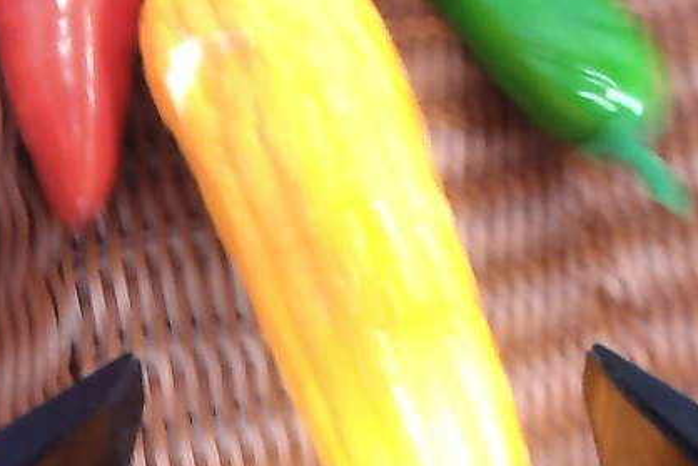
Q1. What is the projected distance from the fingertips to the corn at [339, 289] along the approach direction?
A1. 1.9 centimeters ahead.

